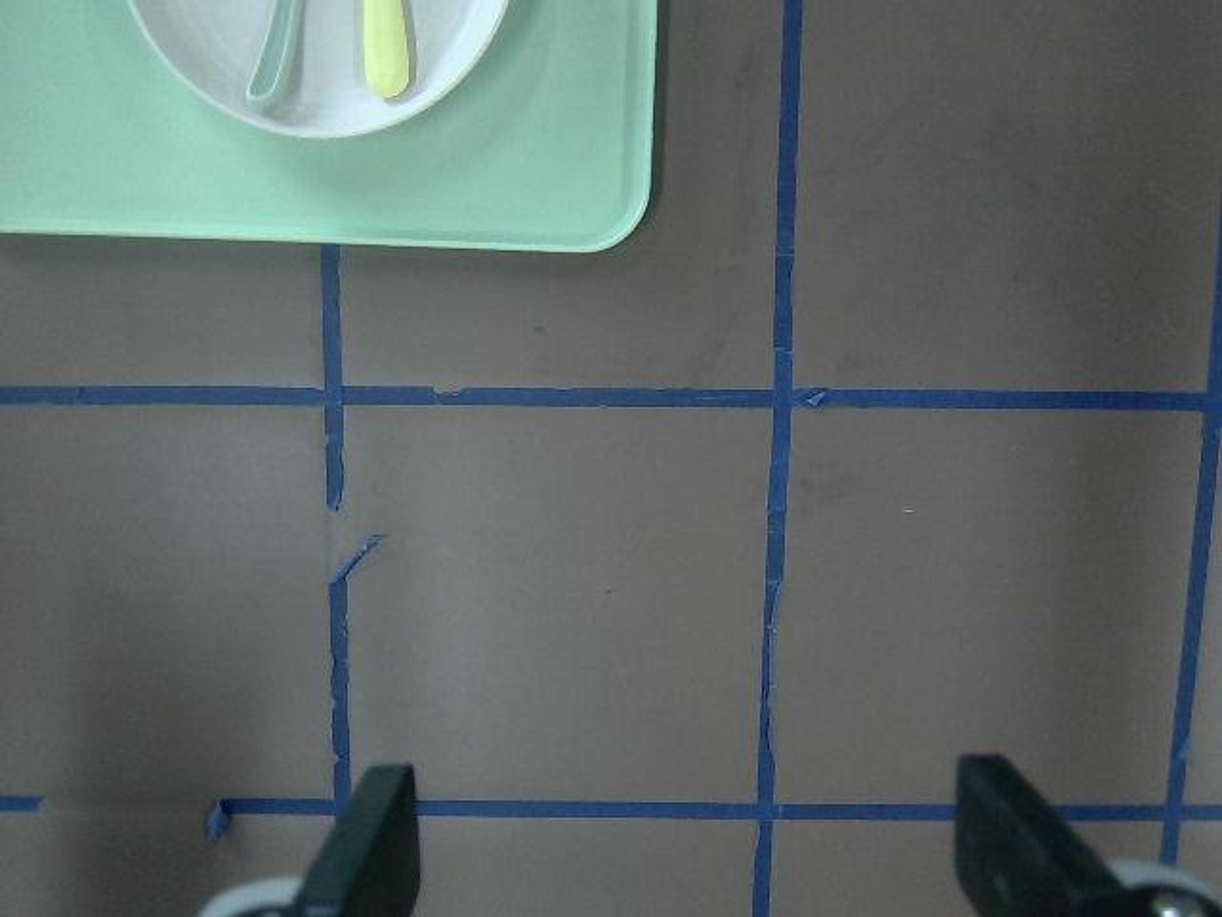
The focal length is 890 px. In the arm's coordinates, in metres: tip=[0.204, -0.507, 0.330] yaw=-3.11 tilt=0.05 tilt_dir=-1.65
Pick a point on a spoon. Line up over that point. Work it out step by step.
Spoon: pixel (273, 71)
Going straight down, the gripper lands at: (639, 531)
Offset right in the picture ≈ -0.184 m
Offset up in the picture ≈ 0.246 m
Picture right, in the arm's axes = (cos(yaw), sin(yaw)) = (cos(-3.11), sin(-3.11)) = (-1.000, -0.032)
Picture up, in the arm's axes = (-sin(yaw), cos(yaw)) = (0.032, -1.000)
Move = offset right × picture right + offset up × picture up = -0.184 × (-1.000, -0.032) + 0.246 × (0.032, -1.000) = (0.192, -0.240) m
New position = tip + move = (0.204, -0.507) + (0.192, -0.240) = (0.396, -0.747) m
Distance to move = √(0.192² + (-0.240)²) = 0.307 m
Lined up to begin with (within 0.02 m)? 0.307 ≥ 0.02, so no
